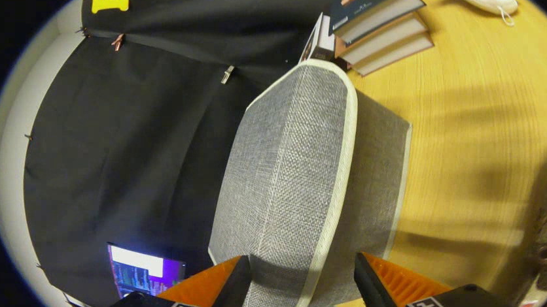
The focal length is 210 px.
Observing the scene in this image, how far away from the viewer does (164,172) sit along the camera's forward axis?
2.805 ft

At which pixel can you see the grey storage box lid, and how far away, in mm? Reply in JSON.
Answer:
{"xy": [298, 189], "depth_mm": 152}

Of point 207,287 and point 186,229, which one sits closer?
point 207,287

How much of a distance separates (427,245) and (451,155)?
0.122 meters

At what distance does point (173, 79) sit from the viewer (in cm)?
90.2

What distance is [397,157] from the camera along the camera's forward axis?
0.225 metres

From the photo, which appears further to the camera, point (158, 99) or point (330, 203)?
point (158, 99)

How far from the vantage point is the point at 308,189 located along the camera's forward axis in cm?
15.1

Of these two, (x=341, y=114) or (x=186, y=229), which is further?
(x=186, y=229)

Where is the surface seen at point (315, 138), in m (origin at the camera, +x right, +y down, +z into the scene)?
(0.031, -0.013, 0.158)

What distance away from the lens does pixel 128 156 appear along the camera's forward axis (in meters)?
0.804

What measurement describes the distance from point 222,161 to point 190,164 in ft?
0.487

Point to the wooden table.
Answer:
[487, 98]

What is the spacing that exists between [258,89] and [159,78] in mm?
502

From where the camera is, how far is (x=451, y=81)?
0.638 feet

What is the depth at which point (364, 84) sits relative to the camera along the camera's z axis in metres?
0.370

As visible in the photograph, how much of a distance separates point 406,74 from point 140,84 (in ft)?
3.471

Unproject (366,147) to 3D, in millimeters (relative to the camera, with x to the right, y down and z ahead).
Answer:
(90, -8, 197)

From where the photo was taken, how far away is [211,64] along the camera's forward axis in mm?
967
